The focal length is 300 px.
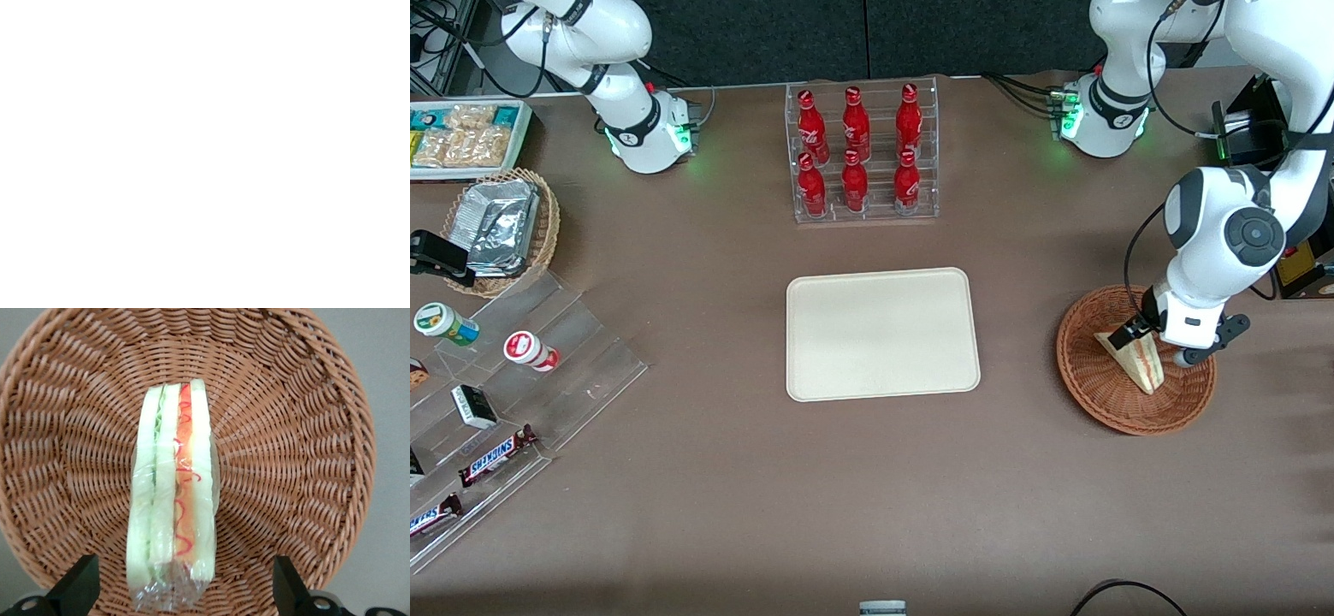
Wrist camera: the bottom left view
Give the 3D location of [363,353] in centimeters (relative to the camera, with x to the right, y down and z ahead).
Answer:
(14.0, -9.5, 25.8)

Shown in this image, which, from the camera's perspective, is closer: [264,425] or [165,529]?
[165,529]

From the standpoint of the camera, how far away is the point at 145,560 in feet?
0.520

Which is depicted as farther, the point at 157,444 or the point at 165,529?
the point at 157,444

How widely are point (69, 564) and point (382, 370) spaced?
0.322 metres

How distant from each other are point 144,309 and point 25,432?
0.437ft

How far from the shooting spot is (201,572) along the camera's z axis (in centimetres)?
15.9

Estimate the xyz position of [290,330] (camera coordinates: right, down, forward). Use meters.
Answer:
(0.061, -0.093, 0.210)

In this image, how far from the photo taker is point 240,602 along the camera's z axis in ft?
0.832

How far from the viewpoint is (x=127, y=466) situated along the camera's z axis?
0.865 feet

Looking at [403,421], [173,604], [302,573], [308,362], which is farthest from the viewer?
[403,421]

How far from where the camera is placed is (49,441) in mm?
257

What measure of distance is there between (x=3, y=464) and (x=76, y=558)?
0.098 meters

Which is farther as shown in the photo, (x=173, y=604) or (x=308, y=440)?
(x=308, y=440)

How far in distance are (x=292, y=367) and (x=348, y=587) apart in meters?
0.222

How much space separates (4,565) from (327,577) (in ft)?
0.996

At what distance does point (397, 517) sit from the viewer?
280mm

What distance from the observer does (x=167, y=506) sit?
171 millimetres

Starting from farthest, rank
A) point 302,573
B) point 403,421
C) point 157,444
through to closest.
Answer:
point 403,421 → point 302,573 → point 157,444

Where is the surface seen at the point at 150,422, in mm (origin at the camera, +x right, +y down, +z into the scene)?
(-38, -28, 207)

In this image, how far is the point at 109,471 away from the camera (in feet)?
0.878

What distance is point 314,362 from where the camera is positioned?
0.213 meters

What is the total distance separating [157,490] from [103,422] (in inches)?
4.46
